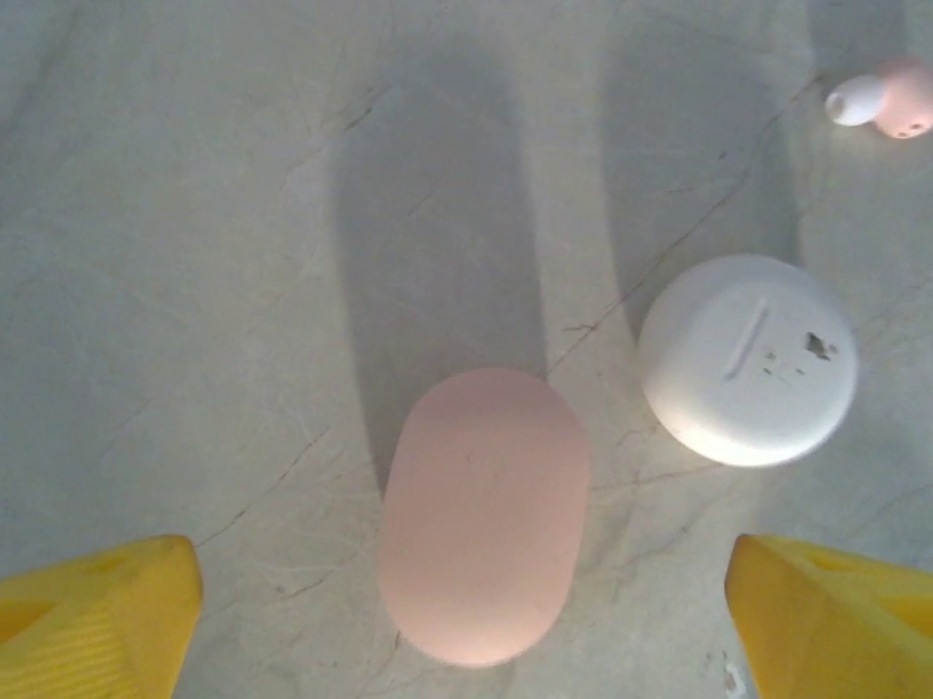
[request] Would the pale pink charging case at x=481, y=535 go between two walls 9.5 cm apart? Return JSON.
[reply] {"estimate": true}
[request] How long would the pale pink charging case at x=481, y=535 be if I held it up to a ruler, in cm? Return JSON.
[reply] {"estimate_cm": 6.0}
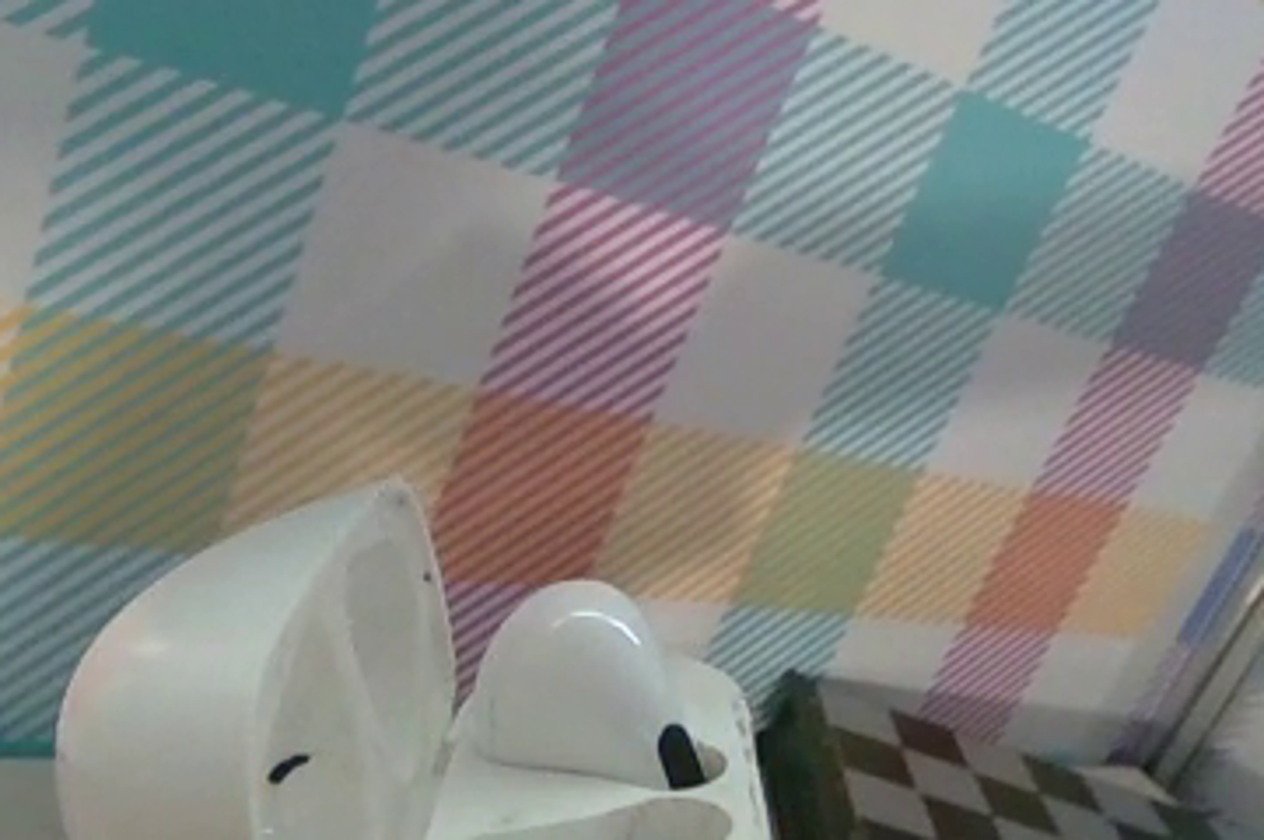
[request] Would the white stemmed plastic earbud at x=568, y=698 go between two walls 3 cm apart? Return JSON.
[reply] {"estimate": true}
